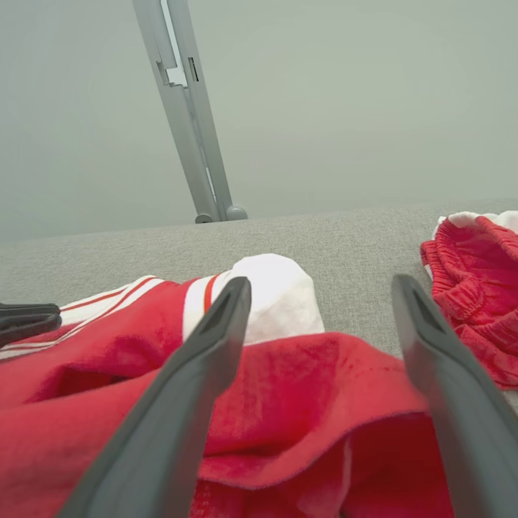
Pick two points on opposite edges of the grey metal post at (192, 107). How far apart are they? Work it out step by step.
Actual span ≈ 7.4 cm
Edge pixels: (167, 115), (209, 103)
Span in the image = sqrt((209 - 167)^2 + (115 - 103)^2) = 44 px
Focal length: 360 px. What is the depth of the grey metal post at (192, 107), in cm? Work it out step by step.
Distance from the camera = focal length * actual span / span in the image = 360 * 7.4 / 44 = 60.5 cm
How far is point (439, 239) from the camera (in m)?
0.240
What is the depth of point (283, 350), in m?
0.118
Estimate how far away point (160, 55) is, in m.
0.547
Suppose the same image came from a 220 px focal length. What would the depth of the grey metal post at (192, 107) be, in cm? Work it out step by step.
Distance from the camera = focal length * actual span / span in the image = 220 * 7.4 / 44 = 37.0 cm
